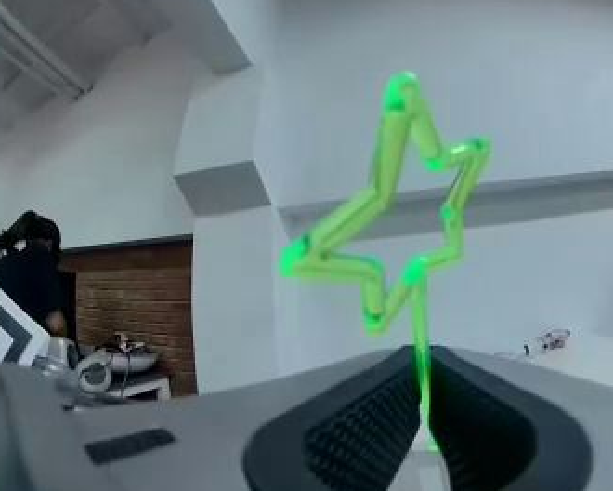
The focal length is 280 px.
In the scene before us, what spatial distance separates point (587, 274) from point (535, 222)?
36.8 centimetres

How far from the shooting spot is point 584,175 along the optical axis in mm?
816

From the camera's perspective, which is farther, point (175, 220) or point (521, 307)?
point (175, 220)

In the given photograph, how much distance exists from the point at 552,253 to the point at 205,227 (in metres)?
1.61

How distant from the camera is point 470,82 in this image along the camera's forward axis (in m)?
1.05

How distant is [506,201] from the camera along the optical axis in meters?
1.05

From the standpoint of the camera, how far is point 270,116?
1.27 m

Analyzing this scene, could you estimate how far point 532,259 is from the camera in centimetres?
96.9

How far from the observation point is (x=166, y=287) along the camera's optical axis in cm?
166.7

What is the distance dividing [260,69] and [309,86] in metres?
0.26

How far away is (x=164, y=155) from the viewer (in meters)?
1.62

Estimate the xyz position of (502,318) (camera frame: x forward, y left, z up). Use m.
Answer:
(0.988, -0.803, -0.346)

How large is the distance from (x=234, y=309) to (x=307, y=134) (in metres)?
0.83

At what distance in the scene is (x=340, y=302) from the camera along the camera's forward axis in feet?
4.17

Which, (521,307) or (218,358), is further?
(218,358)

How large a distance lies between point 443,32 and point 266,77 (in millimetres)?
983

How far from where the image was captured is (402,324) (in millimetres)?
1151

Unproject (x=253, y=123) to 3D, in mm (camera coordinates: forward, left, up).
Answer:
(1181, 245, 501)

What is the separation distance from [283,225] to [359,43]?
3.475 ft

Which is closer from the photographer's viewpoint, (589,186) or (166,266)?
(589,186)

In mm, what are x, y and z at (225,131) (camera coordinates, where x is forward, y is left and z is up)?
(1224, 371, 478)
